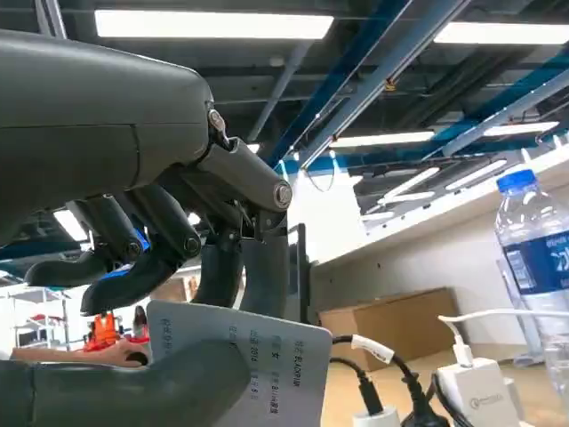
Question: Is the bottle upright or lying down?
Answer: The bottle is standing upright.

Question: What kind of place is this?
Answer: It looks like an indoor workshop or lab with exposed ceiling beams and strip lights.

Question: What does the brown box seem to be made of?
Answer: Brown cardboard

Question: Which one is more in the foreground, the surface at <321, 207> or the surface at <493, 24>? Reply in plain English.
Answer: The surface at <493, 24>, I think.

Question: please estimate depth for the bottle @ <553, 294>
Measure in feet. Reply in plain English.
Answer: It's 1.1 feet away.

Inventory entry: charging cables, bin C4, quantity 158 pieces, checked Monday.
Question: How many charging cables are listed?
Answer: The entry lists 158 pieces.

